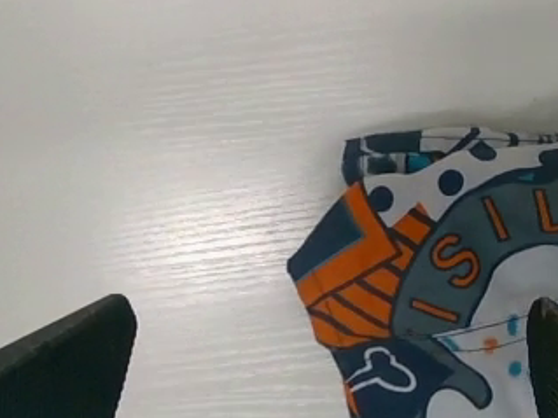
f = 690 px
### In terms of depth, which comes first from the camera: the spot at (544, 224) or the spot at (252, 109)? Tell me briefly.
The spot at (544, 224) is closest.

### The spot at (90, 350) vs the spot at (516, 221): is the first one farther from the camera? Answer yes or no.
no

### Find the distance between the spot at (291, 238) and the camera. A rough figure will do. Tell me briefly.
The camera is 297 millimeters from the spot at (291, 238).

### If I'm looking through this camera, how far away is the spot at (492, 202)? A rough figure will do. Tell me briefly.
Maybe 250 millimeters.

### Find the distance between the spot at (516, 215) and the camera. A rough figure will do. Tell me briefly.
Maybe 249 millimeters.

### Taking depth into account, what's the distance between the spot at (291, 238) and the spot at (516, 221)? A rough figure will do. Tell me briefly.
Roughly 96 millimeters in a straight line.

